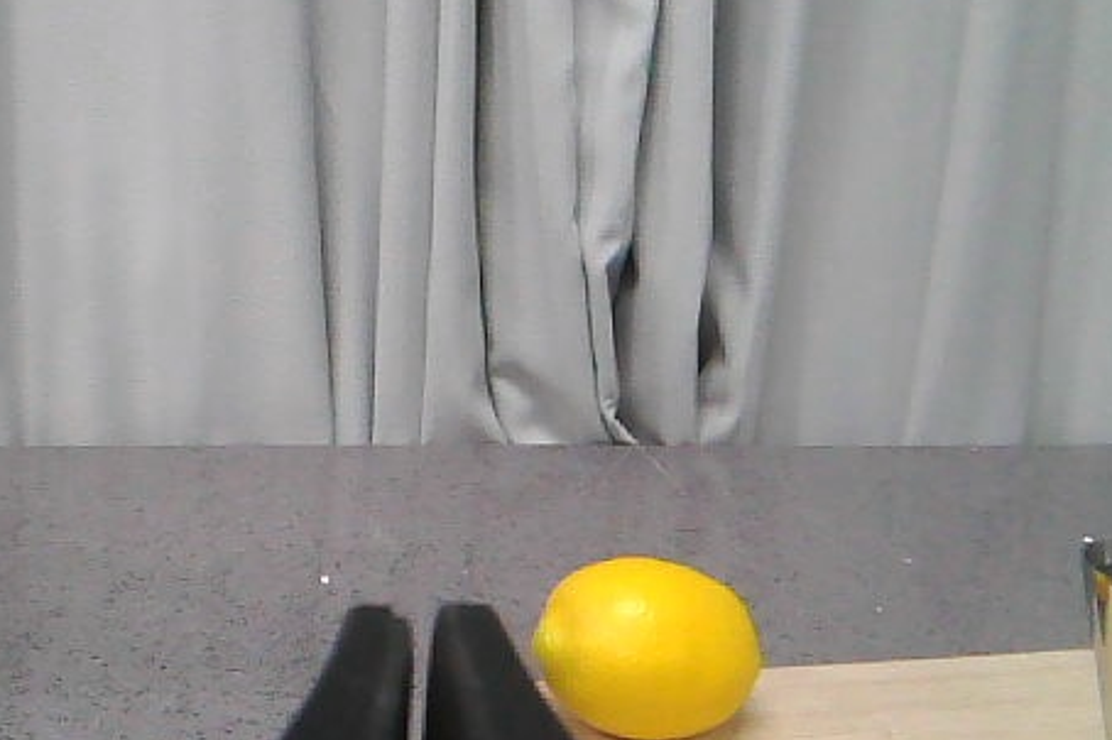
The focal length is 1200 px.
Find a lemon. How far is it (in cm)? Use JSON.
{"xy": [647, 650], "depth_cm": 41.2}
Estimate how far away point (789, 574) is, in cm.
63.6
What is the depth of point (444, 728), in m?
0.096
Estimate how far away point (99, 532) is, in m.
0.641
